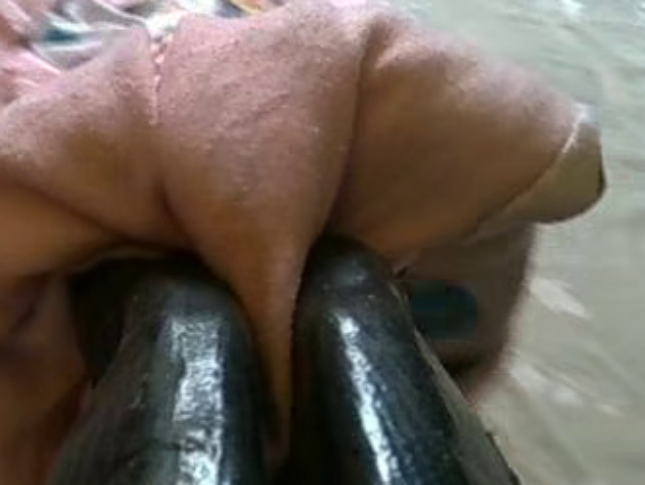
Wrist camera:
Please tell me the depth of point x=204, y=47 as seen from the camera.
93 mm
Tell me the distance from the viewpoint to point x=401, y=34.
97 mm
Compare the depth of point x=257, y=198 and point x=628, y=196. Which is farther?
point x=628, y=196
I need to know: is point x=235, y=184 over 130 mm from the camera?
nope
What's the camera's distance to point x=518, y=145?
96 mm
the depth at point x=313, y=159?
86 mm
